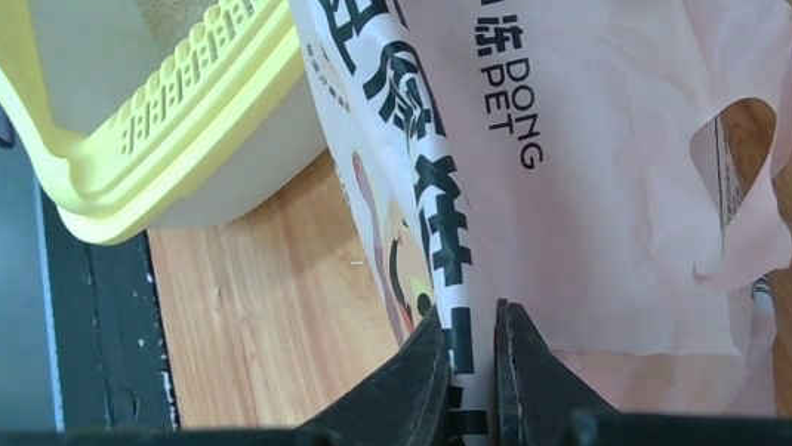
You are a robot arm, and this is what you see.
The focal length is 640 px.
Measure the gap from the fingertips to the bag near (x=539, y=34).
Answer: approx. 8.4 centimeters
